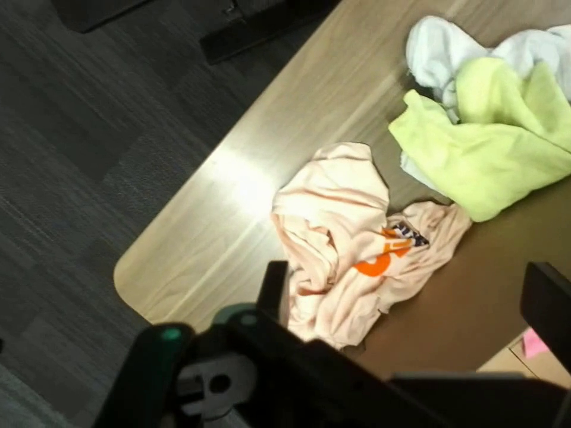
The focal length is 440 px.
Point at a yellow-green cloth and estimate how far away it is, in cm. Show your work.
Pixel: (491, 158)
Opposite edges: (456, 76), (524, 196)
Span in the image = sqrt((524 - 456)^2 + (196 - 76)^2) = 138 px
Physical span ≈ 16.3 cm
Distance = focal length * physical span / span in the image = 440 * 16.3 / 138 = 52.0 cm
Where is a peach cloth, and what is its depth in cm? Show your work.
Pixel: (364, 254)
Opposite edges: (286, 185), (406, 298)
Span in the image = sqrt((406 - 286)^2 + (298 - 185)^2) = 165 px
Physical span ≈ 21.5 cm
Distance = focal length * physical span / span in the image = 440 * 21.5 / 165 = 57.3 cm
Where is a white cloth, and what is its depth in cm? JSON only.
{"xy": [441, 46], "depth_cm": 54.0}
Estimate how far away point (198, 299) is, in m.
0.65
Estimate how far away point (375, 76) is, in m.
0.57
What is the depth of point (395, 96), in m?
0.57
